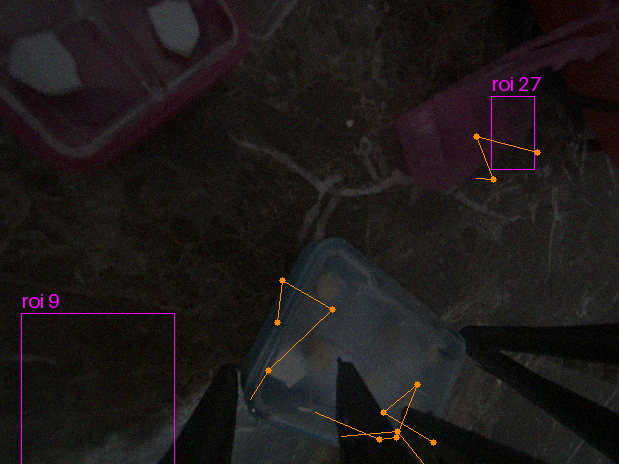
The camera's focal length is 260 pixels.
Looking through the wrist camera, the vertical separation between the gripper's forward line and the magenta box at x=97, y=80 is 3.6 inches up.
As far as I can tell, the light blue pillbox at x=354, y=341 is 4.8 inches from the camera.
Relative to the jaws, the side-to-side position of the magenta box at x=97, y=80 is 2.1 inches to the left.
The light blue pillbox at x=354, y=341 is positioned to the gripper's right.
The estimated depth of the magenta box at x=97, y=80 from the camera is 2.9 inches.
